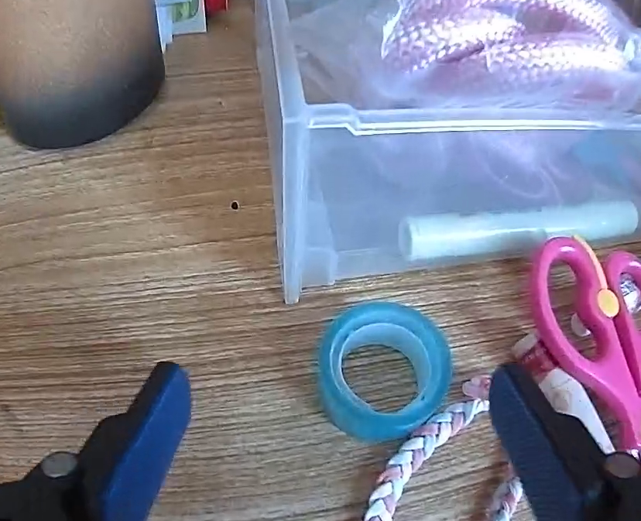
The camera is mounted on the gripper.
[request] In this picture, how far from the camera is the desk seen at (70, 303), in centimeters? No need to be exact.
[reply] 15 centimeters, roughly.
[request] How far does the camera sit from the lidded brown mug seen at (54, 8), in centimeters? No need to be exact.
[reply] I'd say 14 centimeters.
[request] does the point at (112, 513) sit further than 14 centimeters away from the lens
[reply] nope
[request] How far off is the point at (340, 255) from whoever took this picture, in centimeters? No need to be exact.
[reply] I'd say 15 centimeters.
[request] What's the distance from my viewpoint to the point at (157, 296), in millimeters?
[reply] It's 158 millimeters away.
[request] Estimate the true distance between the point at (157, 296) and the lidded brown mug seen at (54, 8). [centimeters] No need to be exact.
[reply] About 11 centimeters apart.
